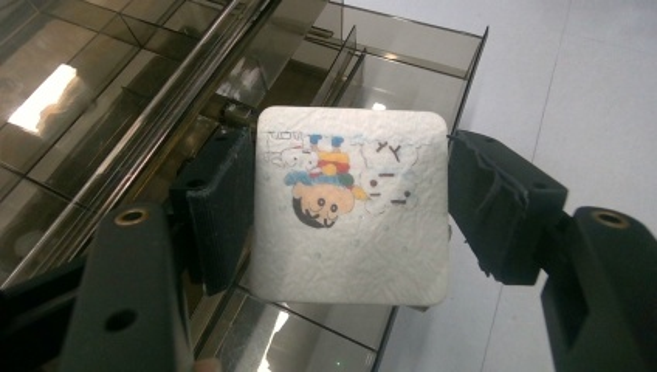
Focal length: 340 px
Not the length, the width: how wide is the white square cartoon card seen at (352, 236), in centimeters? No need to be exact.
Around 5 cm across.

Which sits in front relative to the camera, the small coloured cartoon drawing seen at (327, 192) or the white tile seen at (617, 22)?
The small coloured cartoon drawing is in front.

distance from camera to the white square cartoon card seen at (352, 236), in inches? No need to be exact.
Depth: 3 in.

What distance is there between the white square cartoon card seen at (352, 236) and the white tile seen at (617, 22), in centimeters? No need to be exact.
Roughly 29 cm in a straight line.

